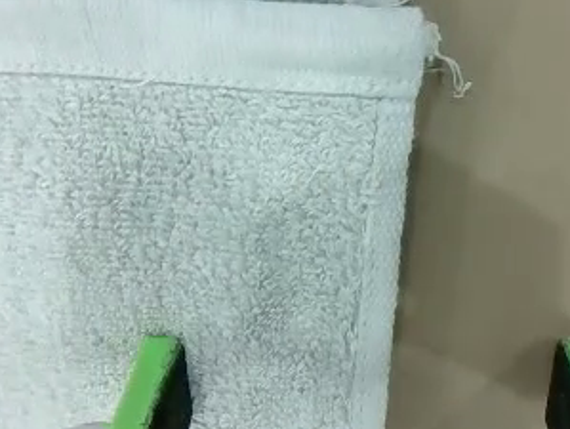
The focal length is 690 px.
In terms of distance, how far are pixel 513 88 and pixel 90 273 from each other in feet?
0.314

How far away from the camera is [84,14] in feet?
0.417

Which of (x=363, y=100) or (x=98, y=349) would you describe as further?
(x=98, y=349)

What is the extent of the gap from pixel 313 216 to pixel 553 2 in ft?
0.201

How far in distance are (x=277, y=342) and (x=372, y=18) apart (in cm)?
7.1

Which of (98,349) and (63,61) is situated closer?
(63,61)

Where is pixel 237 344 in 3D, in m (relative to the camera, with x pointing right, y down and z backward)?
(-0.011, 0.028, -0.148)

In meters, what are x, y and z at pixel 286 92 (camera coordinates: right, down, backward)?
(0.000, -0.022, -0.125)

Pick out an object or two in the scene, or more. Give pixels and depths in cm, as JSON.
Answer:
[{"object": "cream towel", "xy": [79, 218], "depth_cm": 14.2}]

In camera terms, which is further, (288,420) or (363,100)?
(288,420)

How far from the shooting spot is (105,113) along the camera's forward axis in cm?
13.3

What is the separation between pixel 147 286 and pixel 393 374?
0.058m

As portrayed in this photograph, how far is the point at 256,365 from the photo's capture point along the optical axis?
150 millimetres

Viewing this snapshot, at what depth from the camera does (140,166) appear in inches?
5.33

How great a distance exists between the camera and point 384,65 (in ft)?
0.397

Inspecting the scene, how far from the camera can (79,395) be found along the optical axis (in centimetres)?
15.9

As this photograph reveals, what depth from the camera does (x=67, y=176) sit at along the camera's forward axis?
0.457 ft

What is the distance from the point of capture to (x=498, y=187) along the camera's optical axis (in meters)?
0.131
